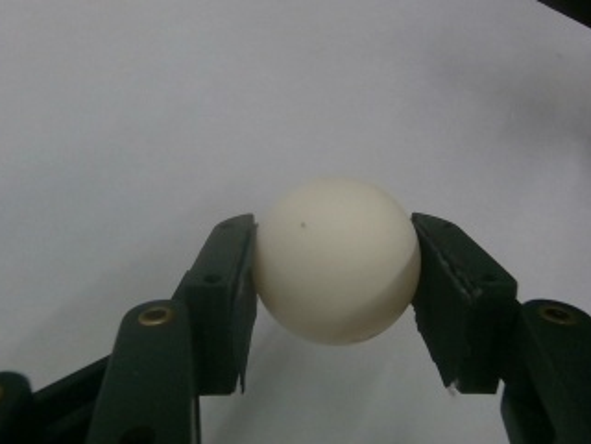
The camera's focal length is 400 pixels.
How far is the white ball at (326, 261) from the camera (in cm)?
8.0
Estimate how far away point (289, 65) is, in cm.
23.5
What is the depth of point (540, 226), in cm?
20.8
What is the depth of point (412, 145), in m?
0.220
